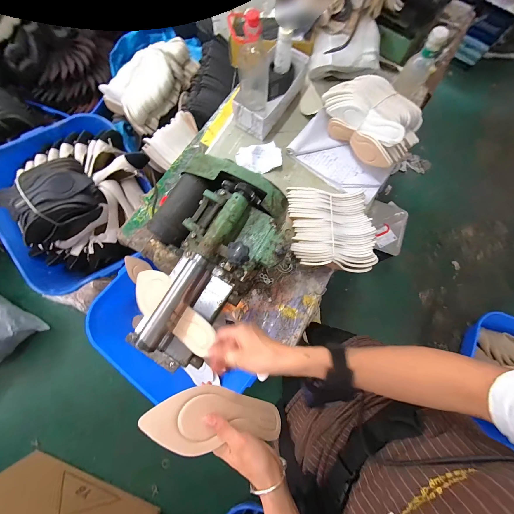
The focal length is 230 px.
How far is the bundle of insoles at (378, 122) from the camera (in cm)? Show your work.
Endpoints: (329, 88), (406, 153)
True span ≈ 29.8 cm
Span in the image = sqrt((406 - 329)^2 + (153 - 88)^2) = 101 px
Depth = focal length * true span / span in the image = 230 * 29.8 / 101 = 67.9 cm
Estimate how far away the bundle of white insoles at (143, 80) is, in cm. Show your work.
Endpoints: (109, 109), (184, 41)
True span ≈ 43.5 cm
Span in the image = sqrt((184 - 109)^2 + (109 - 41)^2) = 101 px
Depth = focal length * true span / span in the image = 230 * 43.5 / 101 = 99.1 cm
